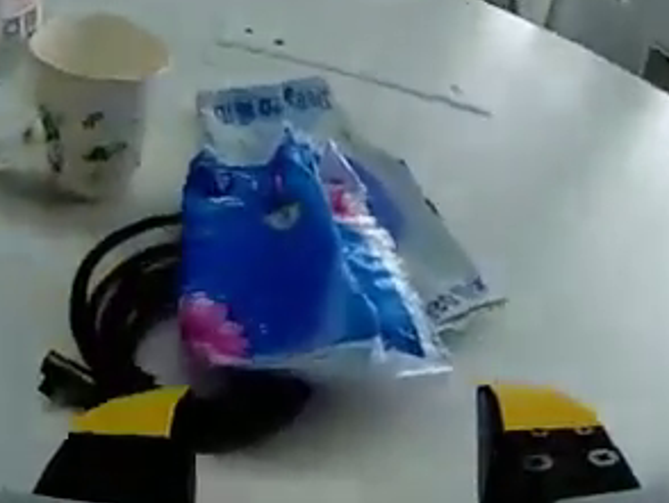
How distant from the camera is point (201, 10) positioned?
0.430m

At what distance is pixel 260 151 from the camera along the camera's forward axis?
0.289 meters

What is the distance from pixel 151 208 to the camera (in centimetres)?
24.3

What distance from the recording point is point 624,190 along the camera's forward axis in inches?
18.83

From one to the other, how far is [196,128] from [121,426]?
9.52 inches

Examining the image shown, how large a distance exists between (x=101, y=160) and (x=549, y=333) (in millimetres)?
272

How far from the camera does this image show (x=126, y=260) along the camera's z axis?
207mm

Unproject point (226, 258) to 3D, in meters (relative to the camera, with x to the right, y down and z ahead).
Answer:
(-0.044, 0.003, 0.191)

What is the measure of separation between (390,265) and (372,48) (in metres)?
0.345

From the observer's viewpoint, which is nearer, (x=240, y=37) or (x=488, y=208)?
(x=488, y=208)

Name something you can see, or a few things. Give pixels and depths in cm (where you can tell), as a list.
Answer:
- paper cup [94,99]: 18.0 cm
- blue plastic packet [287,269]: 18.7 cm
- coiled black cable [117,312]
- thin white strip [360,76]: 43.5 cm

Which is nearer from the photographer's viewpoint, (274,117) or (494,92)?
(274,117)

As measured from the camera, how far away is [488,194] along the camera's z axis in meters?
0.364

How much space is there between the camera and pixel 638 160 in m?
0.568

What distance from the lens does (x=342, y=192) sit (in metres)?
0.268

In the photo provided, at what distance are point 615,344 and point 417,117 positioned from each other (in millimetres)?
255

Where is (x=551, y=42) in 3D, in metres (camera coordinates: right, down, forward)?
(0.483, -0.446, 0.908)

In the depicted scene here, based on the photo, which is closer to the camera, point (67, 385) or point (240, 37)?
point (67, 385)
